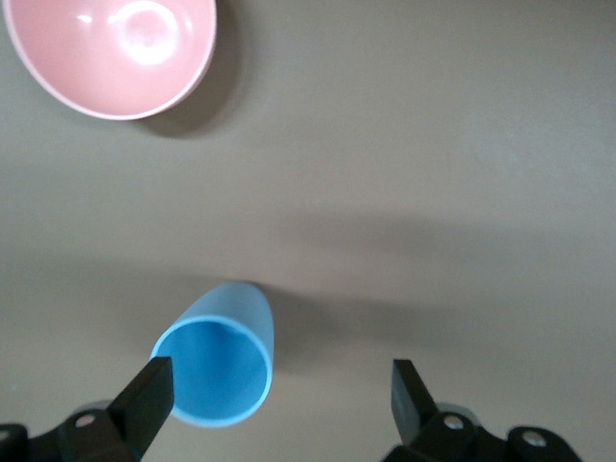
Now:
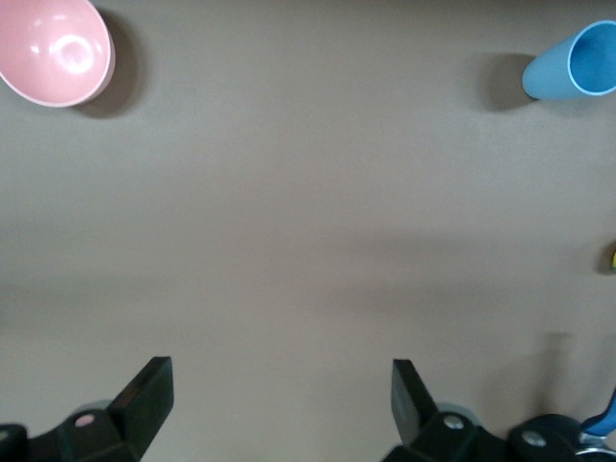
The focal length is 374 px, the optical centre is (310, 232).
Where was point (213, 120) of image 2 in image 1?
[349, 156]
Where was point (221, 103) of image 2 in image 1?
[367, 130]
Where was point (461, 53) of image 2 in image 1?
out of view
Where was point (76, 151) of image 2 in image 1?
[131, 185]
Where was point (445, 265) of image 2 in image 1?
out of view
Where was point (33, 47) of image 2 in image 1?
[82, 15]
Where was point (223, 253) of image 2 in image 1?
[335, 354]
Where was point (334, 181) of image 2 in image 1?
[520, 264]
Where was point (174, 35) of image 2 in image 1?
[307, 14]
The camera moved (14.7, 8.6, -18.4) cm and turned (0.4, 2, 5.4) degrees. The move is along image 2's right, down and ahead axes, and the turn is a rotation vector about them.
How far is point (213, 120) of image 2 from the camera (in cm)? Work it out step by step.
Same point in image 1: (349, 156)
Lens distortion: small
With the camera's turn undone = (349, 156) rotated by (-0.4, -2, -5.4) degrees = (329, 156)
Shift in x = 329 - 213 = 116 px
Pixels from centre = 329 - 310 = 19 px
Depth = (focal length × move right - pixels from centre × move ahead) / shift = (374 × 14.7 - 19 × (-18.4)) / 116 = (5497.8 - (-349.6)) / 116 = 5847.4 / 116 = 50.4 cm
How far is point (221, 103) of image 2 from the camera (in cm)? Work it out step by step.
Same point in image 1: (367, 130)
Lens distortion: small
With the camera's turn undone = (367, 130) rotated by (-0.4, -2, -5.4) degrees = (344, 129)
Shift in x = 344 - 221 = 123 px
Pixels from centre = 344 - 310 = 34 px
Depth = (focal length × move right - pixels from centre × move ahead) / shift = (374 × 14.7 - 34 × (-18.4)) / 123 = (5497.8 - (-625.6)) / 123 = 6123.4 / 123 = 49.8 cm
